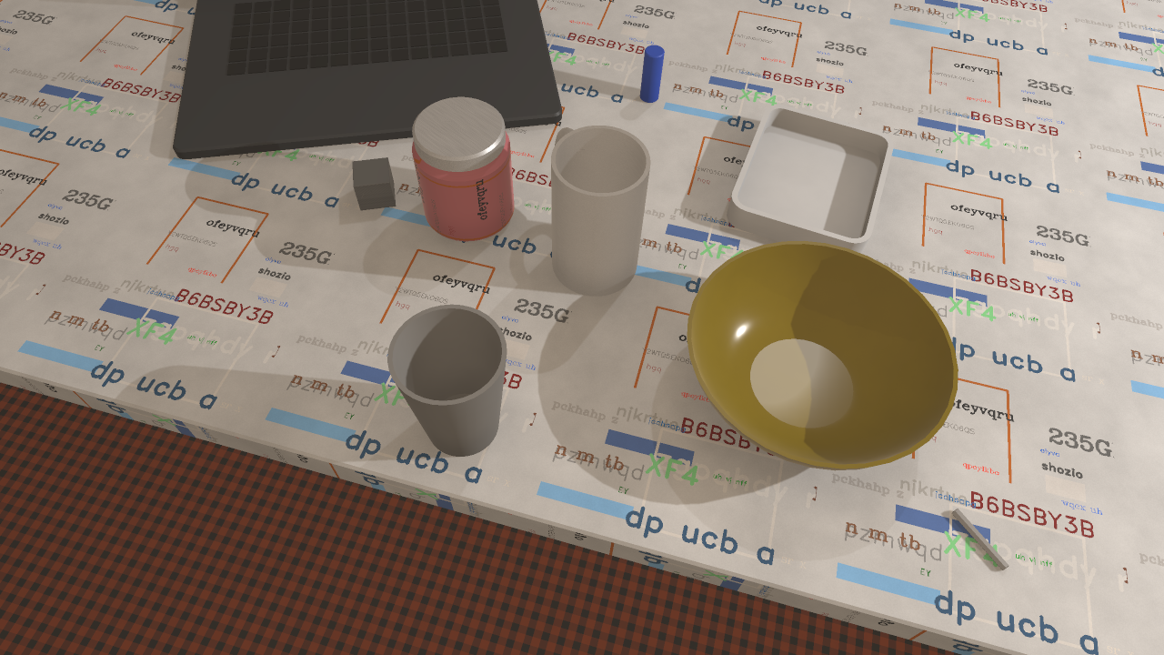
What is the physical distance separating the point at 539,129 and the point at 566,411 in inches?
11.48

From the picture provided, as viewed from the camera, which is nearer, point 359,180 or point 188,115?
point 359,180

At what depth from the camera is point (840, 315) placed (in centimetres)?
59.6

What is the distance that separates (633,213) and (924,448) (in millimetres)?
263

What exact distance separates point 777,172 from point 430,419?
0.392 metres

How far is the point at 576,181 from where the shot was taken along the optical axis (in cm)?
60.0

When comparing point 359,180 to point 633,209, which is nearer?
point 633,209

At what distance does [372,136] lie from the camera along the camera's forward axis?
70.2 cm

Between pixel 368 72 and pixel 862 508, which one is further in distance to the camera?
pixel 368 72

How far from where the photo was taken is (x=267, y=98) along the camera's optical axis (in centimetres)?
71.9

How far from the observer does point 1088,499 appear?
0.534 meters

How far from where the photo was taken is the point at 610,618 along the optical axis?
113.3 cm

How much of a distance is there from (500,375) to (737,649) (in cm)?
81.8

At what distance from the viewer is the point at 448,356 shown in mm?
529

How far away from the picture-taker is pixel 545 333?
59.9 centimetres

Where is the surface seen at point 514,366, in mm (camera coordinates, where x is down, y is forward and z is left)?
(29, 582, 50)

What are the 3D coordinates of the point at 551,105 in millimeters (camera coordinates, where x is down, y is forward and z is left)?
(-203, 723, 28)

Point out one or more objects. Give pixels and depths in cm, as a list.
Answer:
- mug (597, 219): 54.4 cm
- laptop (354, 70): 74.4 cm
